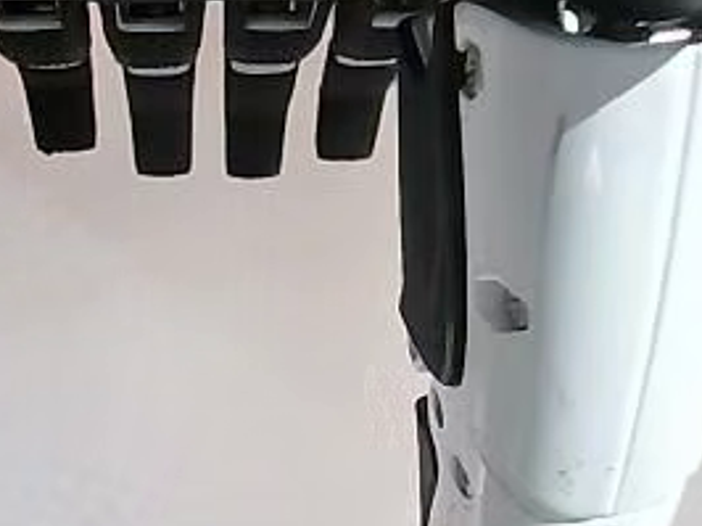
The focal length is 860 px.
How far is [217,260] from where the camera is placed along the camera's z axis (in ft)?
3.31

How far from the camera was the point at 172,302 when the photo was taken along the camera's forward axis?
93.0 centimetres

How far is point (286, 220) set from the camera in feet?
3.70

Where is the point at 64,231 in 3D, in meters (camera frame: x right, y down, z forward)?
(-0.303, -0.033, 0.872)

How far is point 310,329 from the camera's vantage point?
1064 millimetres

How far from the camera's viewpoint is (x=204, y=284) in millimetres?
976

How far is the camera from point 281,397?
38.36 inches

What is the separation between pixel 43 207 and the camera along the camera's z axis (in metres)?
0.87

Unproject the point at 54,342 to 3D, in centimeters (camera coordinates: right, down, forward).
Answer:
(-28.8, 7.8, 80.2)

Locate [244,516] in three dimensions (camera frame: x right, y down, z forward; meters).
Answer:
(-0.110, 0.254, 0.865)

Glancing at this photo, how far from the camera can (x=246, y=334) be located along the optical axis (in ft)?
3.23

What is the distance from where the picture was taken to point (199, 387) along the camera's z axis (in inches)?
35.43
